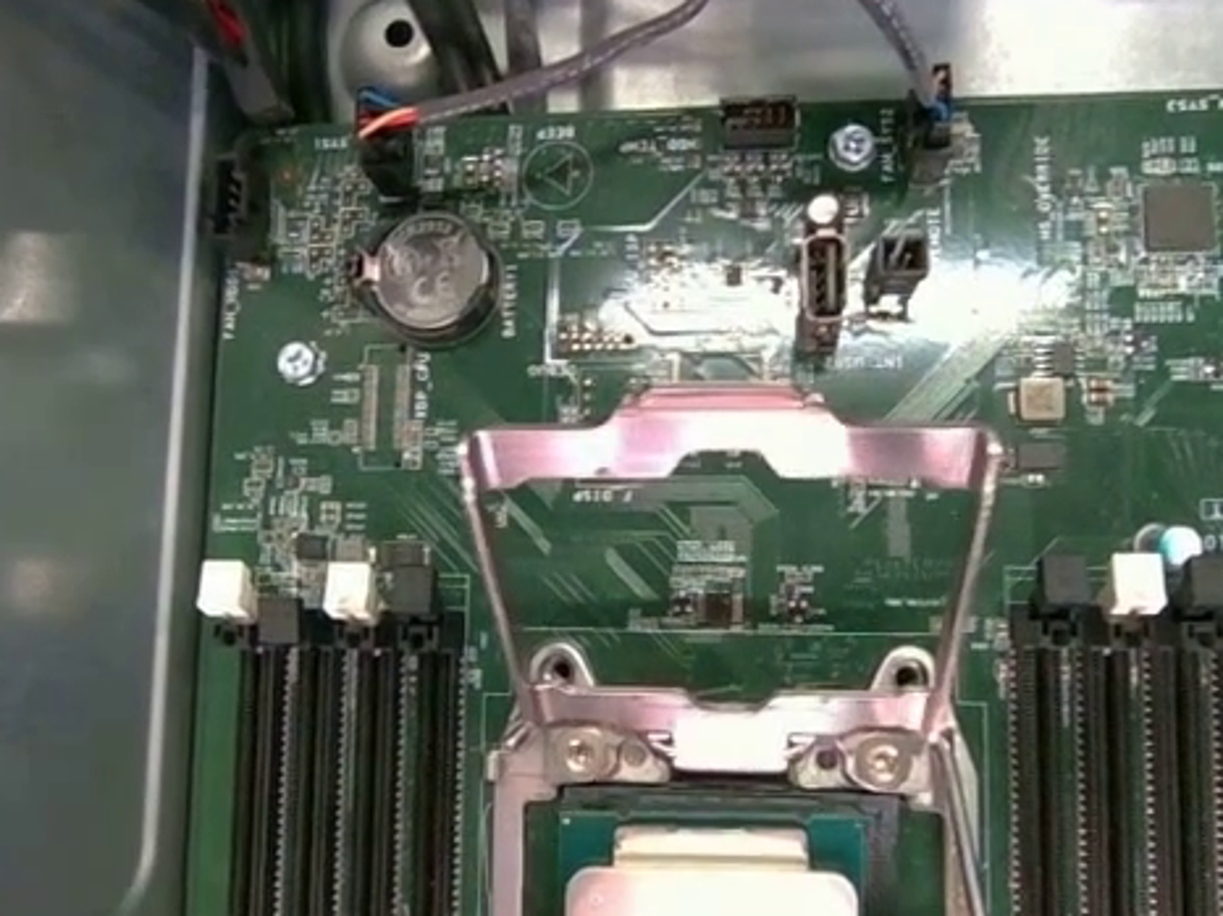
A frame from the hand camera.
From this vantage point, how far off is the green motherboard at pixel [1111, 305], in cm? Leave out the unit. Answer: 16.7
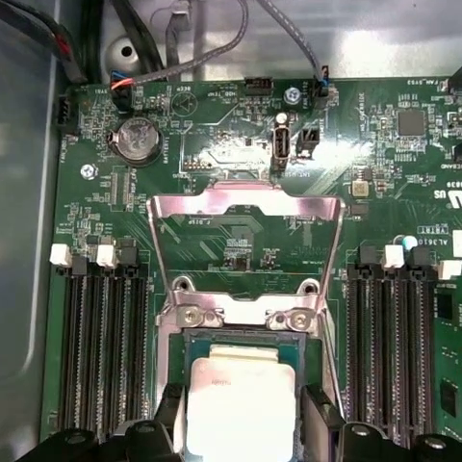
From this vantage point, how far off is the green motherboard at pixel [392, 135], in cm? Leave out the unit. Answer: 16.9
